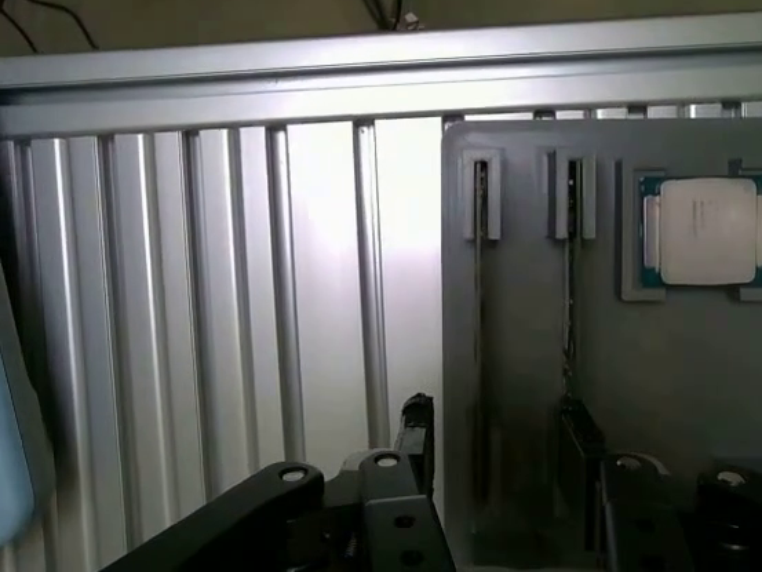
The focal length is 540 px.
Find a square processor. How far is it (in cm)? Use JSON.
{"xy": [706, 226], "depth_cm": 21.1}
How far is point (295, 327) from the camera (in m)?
0.24
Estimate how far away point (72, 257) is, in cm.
24.7
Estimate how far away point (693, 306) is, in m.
0.23
